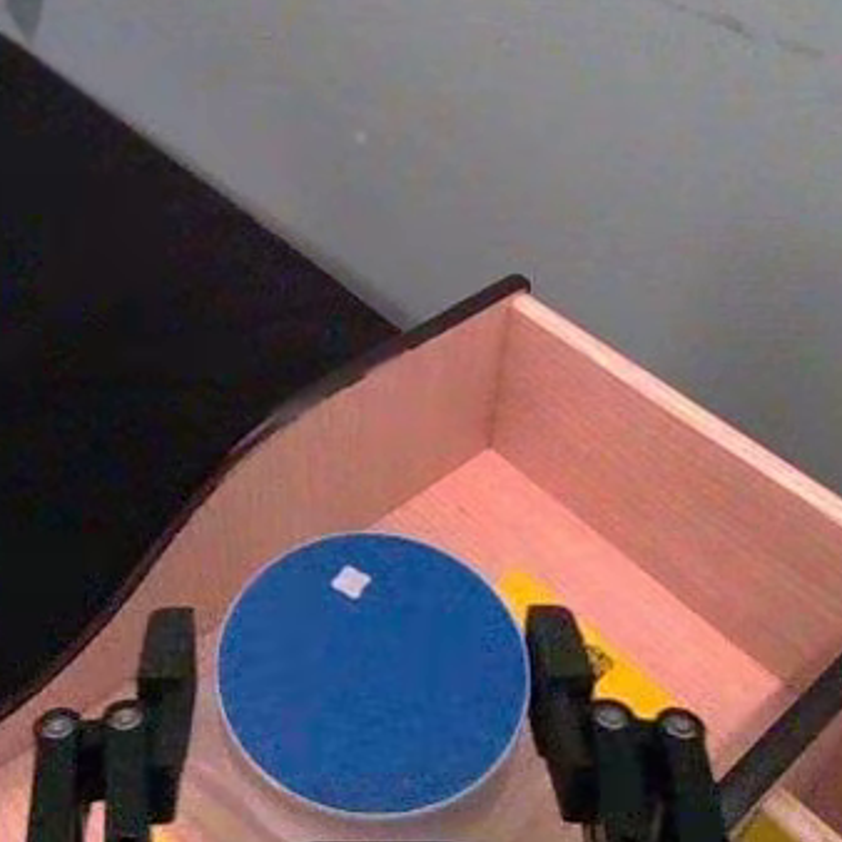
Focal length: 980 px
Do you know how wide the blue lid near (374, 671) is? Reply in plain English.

For the blue lid near (374, 671), the width is 4.5 centimetres.

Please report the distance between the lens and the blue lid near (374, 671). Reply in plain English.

Measured from the camera, the blue lid near (374, 671) is 14.3 centimetres away.

